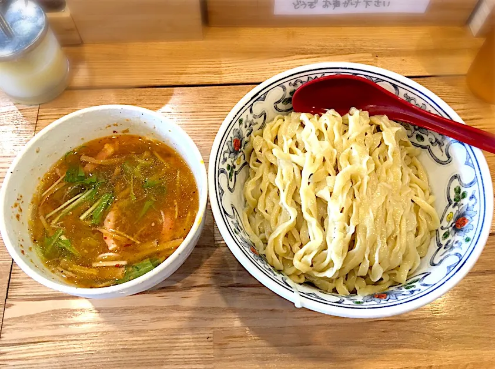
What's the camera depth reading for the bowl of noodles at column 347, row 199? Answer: 17.6 inches
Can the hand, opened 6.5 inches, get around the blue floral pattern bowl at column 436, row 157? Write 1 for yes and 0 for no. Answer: 0
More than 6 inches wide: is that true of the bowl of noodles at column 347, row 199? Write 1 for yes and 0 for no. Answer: 1
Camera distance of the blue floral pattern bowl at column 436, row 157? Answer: 19.0 inches
